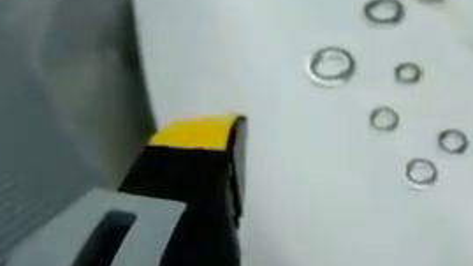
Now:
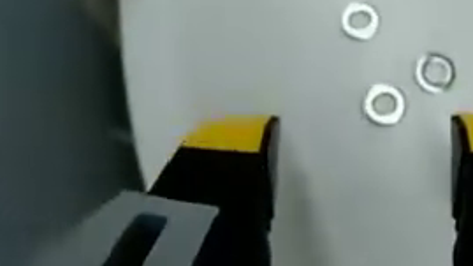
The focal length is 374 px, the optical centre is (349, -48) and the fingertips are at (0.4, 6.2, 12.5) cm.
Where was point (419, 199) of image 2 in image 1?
[453, 241]
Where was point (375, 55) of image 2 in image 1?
[400, 141]
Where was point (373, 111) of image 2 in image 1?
[409, 180]
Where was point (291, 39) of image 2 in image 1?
[328, 143]
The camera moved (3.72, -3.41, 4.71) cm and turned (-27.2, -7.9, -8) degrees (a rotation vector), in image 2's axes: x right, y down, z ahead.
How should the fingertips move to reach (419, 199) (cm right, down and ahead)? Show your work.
In image 1: (453, 241)
Lens distortion: too large to triangulate
Estimated depth ≈ 13.3 cm
Right of the camera ≈ 3.0 cm
Down from the camera ≈ 10.6 cm
From the fingertips = (right, down, depth) - fingertips = (3.0, 10.6, 13.3) - (0.4, 6.2, 12.5) = (2.6, 4.4, 0.8) cm
If I closed now, would that point be between the fingertips? no
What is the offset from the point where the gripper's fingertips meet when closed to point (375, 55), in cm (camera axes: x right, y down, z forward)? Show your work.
In image 1: (400, 141)
Lens distortion: too large to triangulate
Estimated depth ≈ 17.2 cm
Right of the camera = (x - centre x) · depth / focal length = (375 - 349) · 17.2 / 374 = 1.2 cm
Down from the camera = (y - centre y) · depth / focal length = (55 - (-48)) · 17.2 / 374 = 4.7 cm
From the fingertips = (right, down, depth) - fingertips = (1.2, 4.7, 17.2) - (0.4, 6.2, 12.5) = (0.8, -1.5, 4.7) cm
If I closed now, would that point be between the fingertips? no
